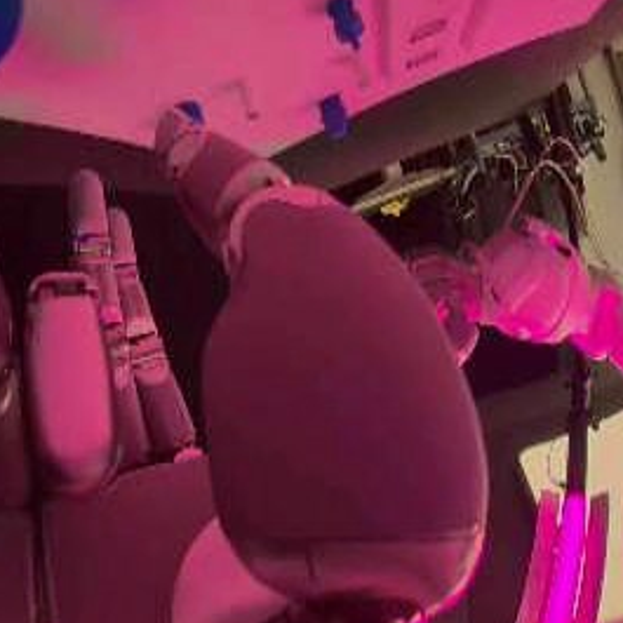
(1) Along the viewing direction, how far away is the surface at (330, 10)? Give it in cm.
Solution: Maybe 12.4 cm.
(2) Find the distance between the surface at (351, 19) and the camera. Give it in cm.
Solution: The depth is 12.4 cm.
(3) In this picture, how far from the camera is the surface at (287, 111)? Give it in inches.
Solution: 8.8 in from the camera.
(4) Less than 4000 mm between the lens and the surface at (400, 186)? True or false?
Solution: True
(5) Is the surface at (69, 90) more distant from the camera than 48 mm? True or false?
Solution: True
